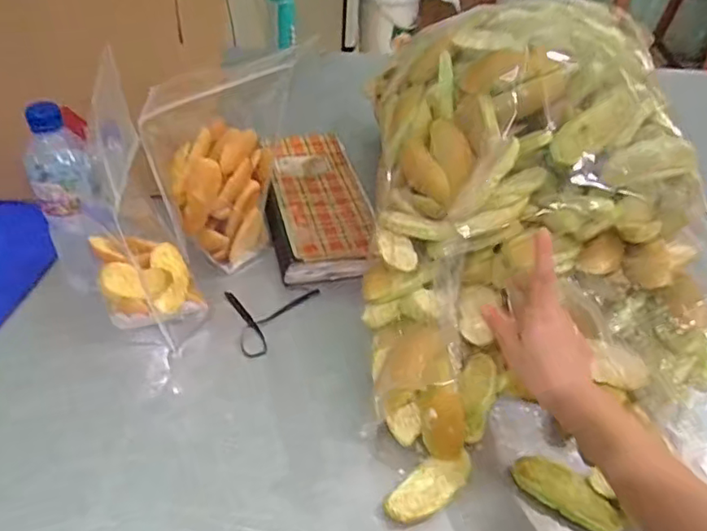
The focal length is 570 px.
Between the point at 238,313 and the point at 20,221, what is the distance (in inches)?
14.94

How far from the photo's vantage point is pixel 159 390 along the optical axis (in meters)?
0.57

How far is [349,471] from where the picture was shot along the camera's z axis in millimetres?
523

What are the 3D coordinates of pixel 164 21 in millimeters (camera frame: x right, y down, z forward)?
(-288, -371, 846)

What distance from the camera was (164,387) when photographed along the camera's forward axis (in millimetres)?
572

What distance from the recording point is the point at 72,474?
498 millimetres

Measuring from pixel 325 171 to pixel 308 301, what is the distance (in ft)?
0.81

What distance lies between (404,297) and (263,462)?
0.21m

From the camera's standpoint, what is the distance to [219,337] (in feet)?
2.04

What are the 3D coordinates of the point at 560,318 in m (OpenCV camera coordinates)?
(0.172, 0.045, 0.487)

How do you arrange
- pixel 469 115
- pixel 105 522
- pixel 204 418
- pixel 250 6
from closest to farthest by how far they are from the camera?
pixel 105 522
pixel 204 418
pixel 469 115
pixel 250 6

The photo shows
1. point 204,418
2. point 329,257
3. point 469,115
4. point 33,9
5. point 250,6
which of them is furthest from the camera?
point 250,6

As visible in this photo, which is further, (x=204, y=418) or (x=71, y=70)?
(x=71, y=70)

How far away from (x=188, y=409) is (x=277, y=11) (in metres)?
1.33

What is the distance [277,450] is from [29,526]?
8.57 inches

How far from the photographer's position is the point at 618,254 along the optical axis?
22.75 inches

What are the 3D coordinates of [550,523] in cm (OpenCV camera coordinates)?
(16.5, 21.8, 49.2)

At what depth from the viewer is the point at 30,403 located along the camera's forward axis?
0.55 m

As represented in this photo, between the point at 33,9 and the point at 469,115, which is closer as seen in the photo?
the point at 469,115

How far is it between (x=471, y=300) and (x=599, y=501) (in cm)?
20.2

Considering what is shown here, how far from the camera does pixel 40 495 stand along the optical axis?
1.570 ft

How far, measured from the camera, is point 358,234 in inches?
28.41

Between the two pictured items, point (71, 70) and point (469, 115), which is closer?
point (469, 115)
